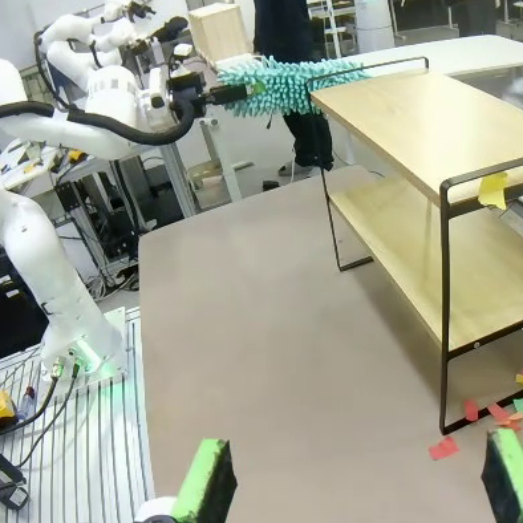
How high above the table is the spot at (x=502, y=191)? Its height is 34.3 centimeters.
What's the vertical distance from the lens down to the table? It's 55.1 centimeters up.
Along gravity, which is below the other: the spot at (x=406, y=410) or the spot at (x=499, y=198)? It's the spot at (x=406, y=410).
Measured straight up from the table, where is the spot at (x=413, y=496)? It's 0.0 centimeters up.
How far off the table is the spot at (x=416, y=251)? Its height is 16.2 centimeters.
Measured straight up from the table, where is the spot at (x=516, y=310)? It's 16.1 centimeters up.
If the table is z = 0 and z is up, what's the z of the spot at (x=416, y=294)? It's 16.1 centimeters up.
